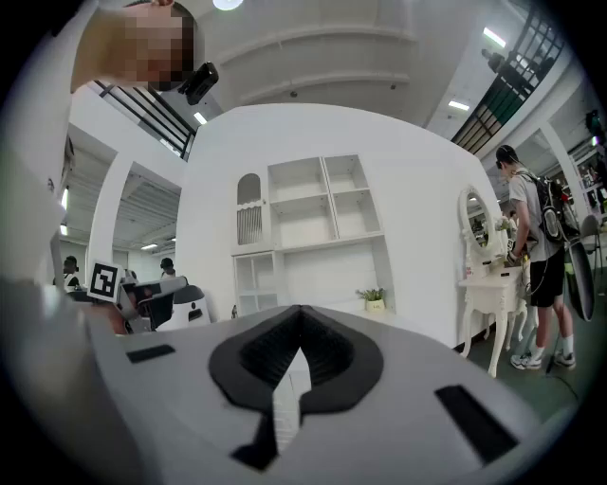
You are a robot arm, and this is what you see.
[request] Estimate the camera's range to the spot at (380, 203).
[reply] Approx. 1.08 meters
[request] what is distance of the spot at (404, 164) to the camera
[reply] Approx. 1.11 meters
[request] Need the farther of the spot at (358, 170) and the spot at (224, 117) from the camera.
[reply] The spot at (224, 117)
[request] Of the spot at (216, 217) and the spot at (207, 149), which sits deeper in the scene?
[reply] The spot at (207, 149)
